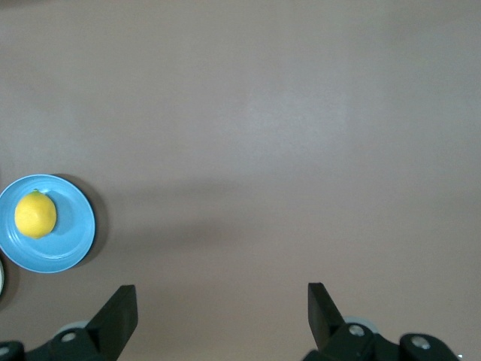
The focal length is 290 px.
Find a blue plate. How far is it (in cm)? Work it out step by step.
Location: (52, 253)
Edges: (47, 174), (47, 272)
Size in the image = 272 - 174 = 98 px
Real size ≈ 19.6 cm
Depth = focal length · real size / size in the image = 290 · 19.6 / 98 = 58.0 cm
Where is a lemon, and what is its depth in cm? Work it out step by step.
Location: (35, 212)
Edges: (20, 200), (50, 230)
Size in the image = √((50 - 20)² + (230 - 200)²) = 42 px
Real size ≈ 7.5 cm
Depth = focal length · real size / size in the image = 290 · 7.5 / 42 = 51.8 cm
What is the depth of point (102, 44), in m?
0.546
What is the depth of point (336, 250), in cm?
58.6
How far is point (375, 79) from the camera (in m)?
0.550
